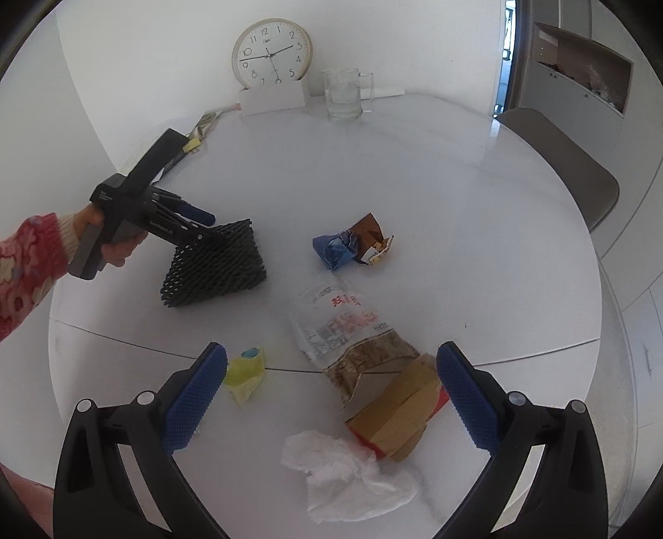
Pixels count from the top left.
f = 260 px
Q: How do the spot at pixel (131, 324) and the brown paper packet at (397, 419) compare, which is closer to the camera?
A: The brown paper packet at (397, 419).
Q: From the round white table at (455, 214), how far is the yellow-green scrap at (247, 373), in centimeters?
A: Just about 32.1 cm.
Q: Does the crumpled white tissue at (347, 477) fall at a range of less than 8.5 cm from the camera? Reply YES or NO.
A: NO
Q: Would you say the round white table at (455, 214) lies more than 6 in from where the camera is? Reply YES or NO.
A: YES
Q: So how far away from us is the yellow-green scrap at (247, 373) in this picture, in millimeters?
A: I'd estimate 207 mm.
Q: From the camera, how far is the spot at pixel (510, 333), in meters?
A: The depth is 0.218 m.
